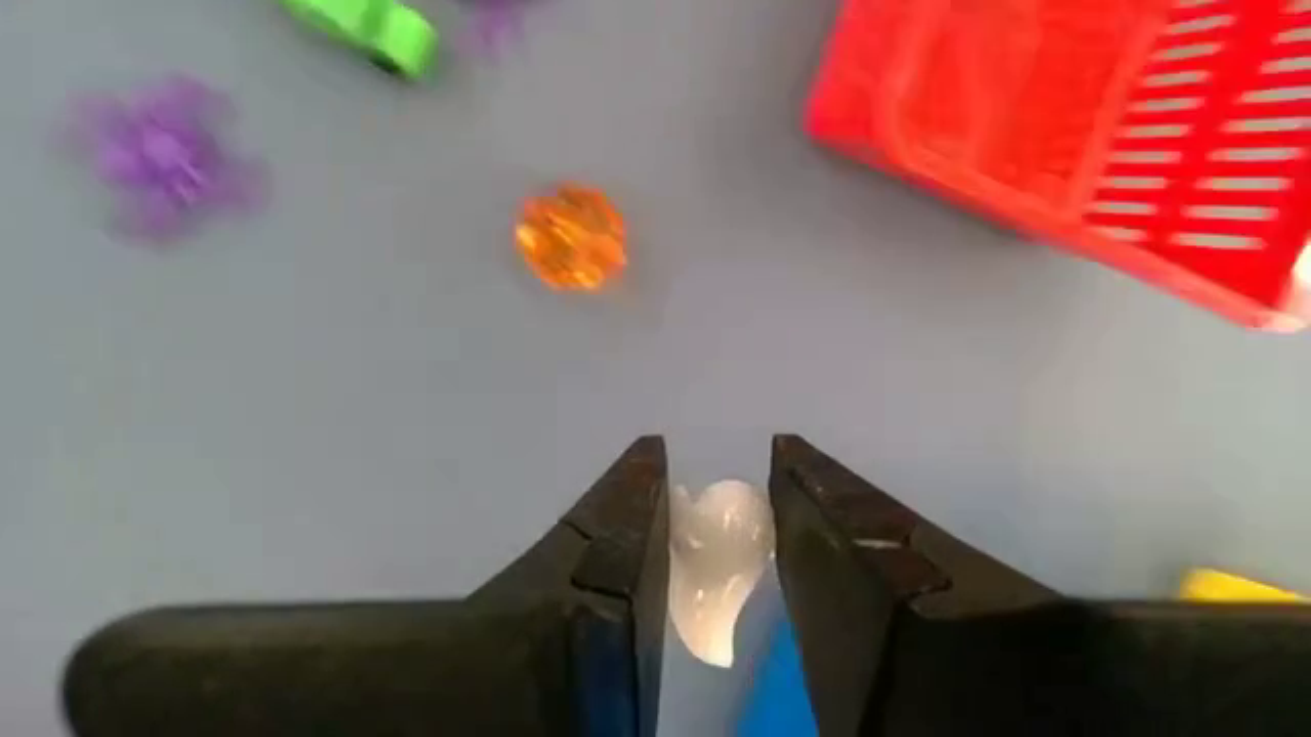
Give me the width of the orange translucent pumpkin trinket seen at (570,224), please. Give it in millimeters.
Something like 23 millimeters.

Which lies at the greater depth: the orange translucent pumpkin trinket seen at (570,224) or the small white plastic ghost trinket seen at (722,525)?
The orange translucent pumpkin trinket, it's more distant.

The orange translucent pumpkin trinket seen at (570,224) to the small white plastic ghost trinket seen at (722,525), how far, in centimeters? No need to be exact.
8 centimeters

